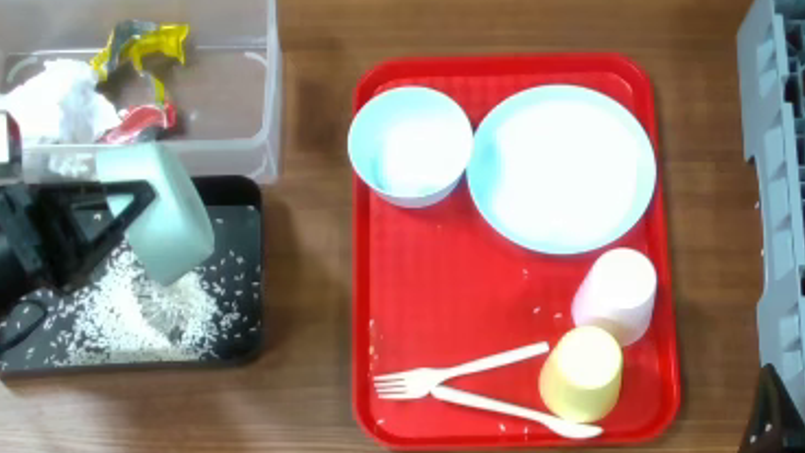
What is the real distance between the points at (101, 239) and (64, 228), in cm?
2.7
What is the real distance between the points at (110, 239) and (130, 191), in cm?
4.1
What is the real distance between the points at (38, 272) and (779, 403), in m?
0.532
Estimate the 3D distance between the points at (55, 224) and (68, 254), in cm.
2.4
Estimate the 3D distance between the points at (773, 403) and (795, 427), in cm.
3.4
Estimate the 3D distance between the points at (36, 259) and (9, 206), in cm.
4.0
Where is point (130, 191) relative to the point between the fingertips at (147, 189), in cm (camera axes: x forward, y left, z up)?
-0.8, 1.0, -0.3
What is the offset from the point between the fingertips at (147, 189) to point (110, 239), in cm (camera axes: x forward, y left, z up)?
-2.1, 2.1, -4.1
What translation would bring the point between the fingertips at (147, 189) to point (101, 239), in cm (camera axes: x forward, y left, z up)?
-2.4, 2.6, -4.1
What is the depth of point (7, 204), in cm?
69.0
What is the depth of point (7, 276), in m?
0.713
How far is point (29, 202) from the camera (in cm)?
69.7
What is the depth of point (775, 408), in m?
0.725
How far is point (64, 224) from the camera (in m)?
0.733
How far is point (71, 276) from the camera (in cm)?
74.4
